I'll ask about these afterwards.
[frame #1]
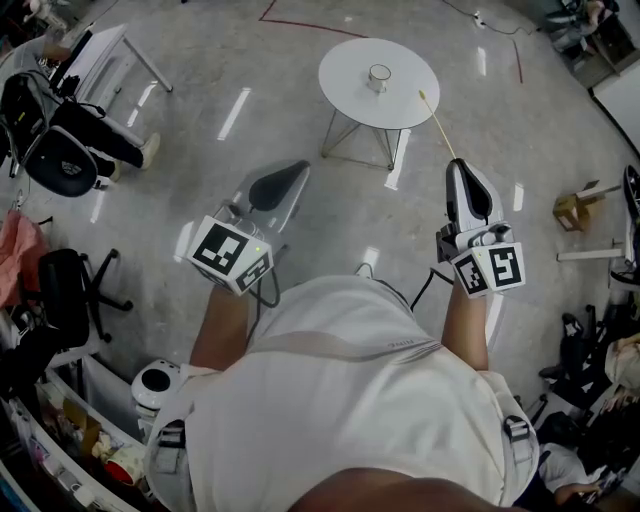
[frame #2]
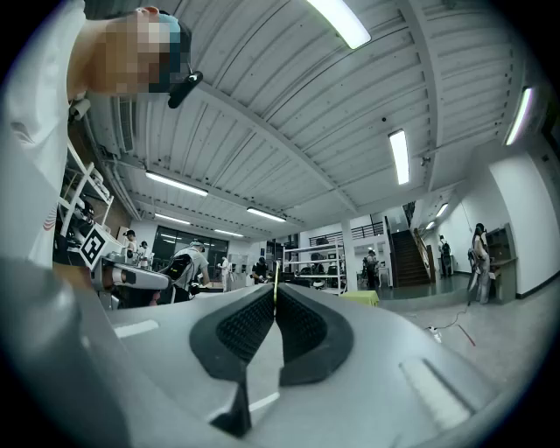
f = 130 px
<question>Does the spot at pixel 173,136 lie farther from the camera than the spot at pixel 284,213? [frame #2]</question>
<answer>no</answer>
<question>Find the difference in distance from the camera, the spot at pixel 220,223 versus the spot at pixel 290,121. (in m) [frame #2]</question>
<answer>3.65</answer>
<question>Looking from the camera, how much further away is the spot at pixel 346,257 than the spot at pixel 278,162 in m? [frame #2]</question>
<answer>1.00</answer>
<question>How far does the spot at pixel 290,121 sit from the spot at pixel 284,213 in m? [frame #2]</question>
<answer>2.99</answer>
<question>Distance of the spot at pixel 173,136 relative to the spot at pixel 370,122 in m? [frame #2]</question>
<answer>3.34</answer>
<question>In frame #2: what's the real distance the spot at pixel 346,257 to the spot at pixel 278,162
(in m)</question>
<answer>3.14</answer>
